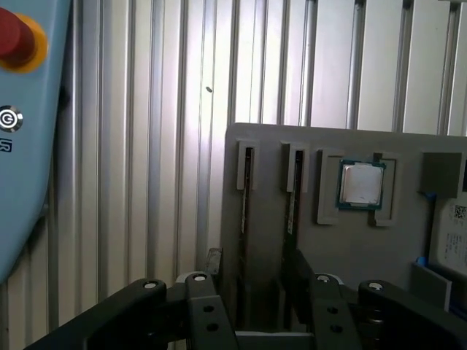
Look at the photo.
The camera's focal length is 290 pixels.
The breadth of the square silver chip is about 3.2 cm.
Of the two, the square silver chip and the round red button, the farther is the square silver chip.
